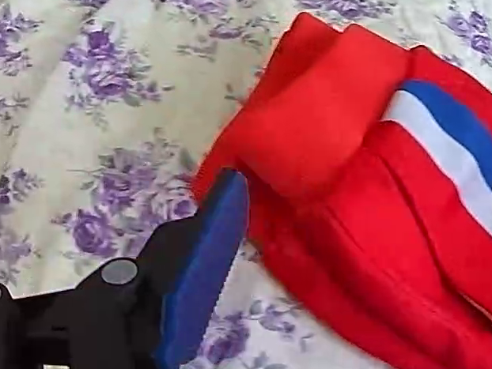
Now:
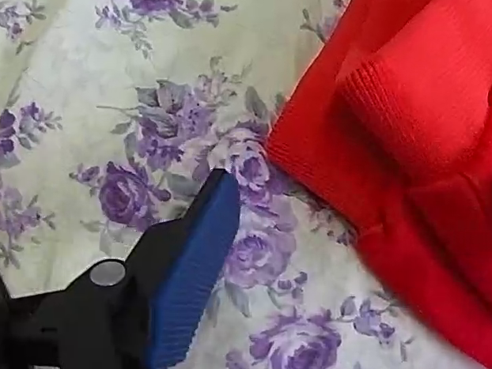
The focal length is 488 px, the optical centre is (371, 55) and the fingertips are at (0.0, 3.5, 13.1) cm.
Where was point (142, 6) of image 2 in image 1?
[101, 92]
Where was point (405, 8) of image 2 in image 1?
[289, 76]
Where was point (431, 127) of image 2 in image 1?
[300, 169]
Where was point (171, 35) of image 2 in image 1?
[123, 113]
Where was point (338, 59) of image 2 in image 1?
[241, 121]
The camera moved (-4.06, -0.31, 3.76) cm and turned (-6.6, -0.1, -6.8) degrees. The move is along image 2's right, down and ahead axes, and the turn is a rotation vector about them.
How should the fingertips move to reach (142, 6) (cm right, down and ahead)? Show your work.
In image 1: (101, 92)
Lens distortion: too large to triangulate
Depth ≈ 15.8 cm
Right of the camera ≈ -8.1 cm
Down from the camera ≈ -1.7 cm
From the fingertips = (right, down, depth) - fingertips = (-8.1, -1.7, 15.8) - (0.0, 3.5, 13.1) = (-8.1, -5.2, 2.7) cm
Between the fingers? no
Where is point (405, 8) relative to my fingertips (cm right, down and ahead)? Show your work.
In image 1: (289, 76)
Lens distortion: small
Corrected for the turn = (289, 76) rotated by (6.6, 0.1, 6.8) degrees = (291, 10)
Disparity in x = 291 - 405 = -114 px
Pixels from centre = 291 - 371 = -80 px
Depth = (focal length * move right - pixels from centre * move ahead) / disparity = (488 * (-4.06) - (-80) * 3.76) / (-114) = (-1981.28 - (-300.8)) / (-114) = -1680.48 / (-114) = 14.7 cm
Right of the camera = (x - centre x) * depth / focal length = (405 - 371) * 14.7 / 488 = 1.0 cm
Down from the camera = (y - centre y) * depth / focal length = (8 - 55) * 14.7 / 488 = -1.4 cm
From the fingertips = (right, down, depth) - fingertips = (1.0, -1.4, 14.7) - (0.0, 3.5, 13.1) = (1.0, -4.9, 1.6) cm
Between the fingers? no
